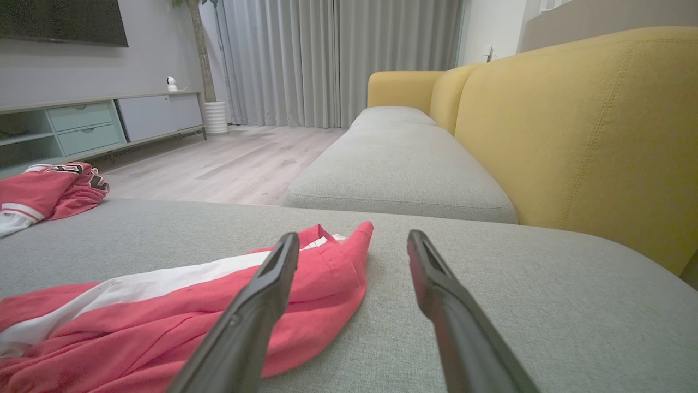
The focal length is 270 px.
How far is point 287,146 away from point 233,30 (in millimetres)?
2026

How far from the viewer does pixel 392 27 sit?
3111mm

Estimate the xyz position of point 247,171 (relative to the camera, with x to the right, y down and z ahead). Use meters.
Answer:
(-0.719, -0.333, 1.903)

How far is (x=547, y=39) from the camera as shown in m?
1.170

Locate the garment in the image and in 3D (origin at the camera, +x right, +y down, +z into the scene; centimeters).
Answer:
(180, 316), at (-11.9, 6.8, 18.6)

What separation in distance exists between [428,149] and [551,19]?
955mm

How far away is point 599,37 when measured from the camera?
502 millimetres

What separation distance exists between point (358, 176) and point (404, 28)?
328.3cm

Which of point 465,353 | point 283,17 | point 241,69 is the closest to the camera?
point 465,353

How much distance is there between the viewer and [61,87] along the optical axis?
71.45 inches

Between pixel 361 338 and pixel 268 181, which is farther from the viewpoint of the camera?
pixel 268 181

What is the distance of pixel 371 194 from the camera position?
615 mm

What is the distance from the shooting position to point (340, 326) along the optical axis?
21.0cm

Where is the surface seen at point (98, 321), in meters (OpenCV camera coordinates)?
(-0.175, 0.072, 0.180)

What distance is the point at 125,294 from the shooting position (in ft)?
0.649

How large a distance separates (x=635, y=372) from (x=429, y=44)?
372.8cm

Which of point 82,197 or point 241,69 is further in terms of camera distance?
point 241,69

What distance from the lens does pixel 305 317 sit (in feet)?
0.644
